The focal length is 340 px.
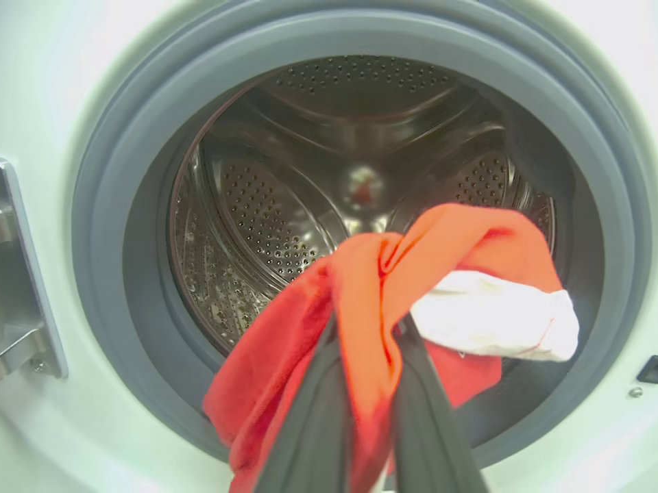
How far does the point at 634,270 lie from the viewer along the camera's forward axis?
0.163m

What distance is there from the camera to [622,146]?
142mm

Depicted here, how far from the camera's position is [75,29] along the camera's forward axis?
0.473 feet

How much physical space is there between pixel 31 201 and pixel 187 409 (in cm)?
16.3

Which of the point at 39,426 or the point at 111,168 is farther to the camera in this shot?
the point at 39,426

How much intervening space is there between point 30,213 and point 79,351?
92 mm

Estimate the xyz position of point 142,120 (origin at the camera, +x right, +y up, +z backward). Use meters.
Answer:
(-0.089, 0.060, -0.171)

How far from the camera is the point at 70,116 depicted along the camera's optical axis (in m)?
0.160

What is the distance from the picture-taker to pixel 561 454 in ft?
0.739

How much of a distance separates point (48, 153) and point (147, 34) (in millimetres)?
72

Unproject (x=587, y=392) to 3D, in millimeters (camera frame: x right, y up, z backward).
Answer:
(176, -100, -201)

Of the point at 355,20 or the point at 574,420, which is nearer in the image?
the point at 355,20

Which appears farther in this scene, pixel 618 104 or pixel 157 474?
pixel 157 474

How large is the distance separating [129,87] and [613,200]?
9.30 inches

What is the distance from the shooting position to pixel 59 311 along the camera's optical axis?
20.5 centimetres

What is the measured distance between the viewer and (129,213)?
0.614ft

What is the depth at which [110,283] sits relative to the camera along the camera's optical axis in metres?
0.197
